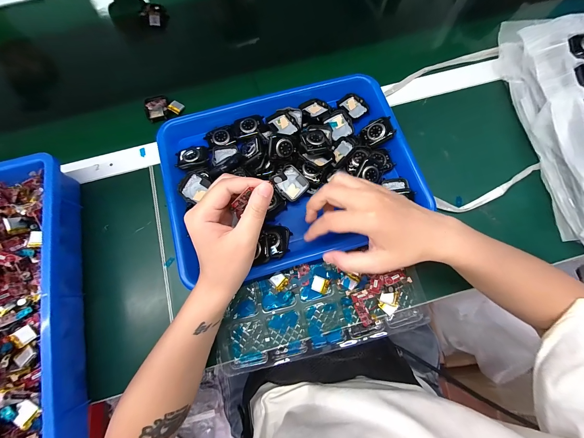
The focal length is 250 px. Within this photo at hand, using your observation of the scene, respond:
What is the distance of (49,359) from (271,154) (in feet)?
1.07

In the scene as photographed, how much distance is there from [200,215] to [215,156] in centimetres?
16.7

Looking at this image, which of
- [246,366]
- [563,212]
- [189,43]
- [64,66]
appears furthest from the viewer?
[64,66]

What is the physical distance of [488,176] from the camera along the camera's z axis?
0.35m

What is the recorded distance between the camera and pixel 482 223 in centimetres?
34.5

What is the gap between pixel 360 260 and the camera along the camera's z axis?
0.815ft

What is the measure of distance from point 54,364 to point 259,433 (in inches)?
11.05

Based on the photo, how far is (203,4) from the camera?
0.86 metres

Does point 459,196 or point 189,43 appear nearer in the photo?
point 459,196

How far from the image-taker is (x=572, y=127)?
12.47 inches

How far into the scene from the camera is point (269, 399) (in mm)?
391

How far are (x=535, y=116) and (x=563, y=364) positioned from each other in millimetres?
333

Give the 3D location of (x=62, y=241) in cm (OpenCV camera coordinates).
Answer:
(-27.9, 2.8, 30.5)

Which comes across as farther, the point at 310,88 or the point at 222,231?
the point at 310,88

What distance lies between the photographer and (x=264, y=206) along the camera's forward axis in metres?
0.22

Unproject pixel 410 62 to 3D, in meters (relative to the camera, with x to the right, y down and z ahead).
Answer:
(0.429, -0.565, 0.905)

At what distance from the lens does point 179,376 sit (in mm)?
252

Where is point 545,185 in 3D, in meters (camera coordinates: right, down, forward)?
(0.360, -0.048, 0.355)

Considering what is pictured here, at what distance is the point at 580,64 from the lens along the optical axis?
1.069 ft

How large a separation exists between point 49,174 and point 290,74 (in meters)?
1.02

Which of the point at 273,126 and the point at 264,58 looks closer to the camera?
the point at 273,126

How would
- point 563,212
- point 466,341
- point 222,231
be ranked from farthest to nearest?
1. point 466,341
2. point 563,212
3. point 222,231

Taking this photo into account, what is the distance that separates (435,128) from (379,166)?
5.69 inches
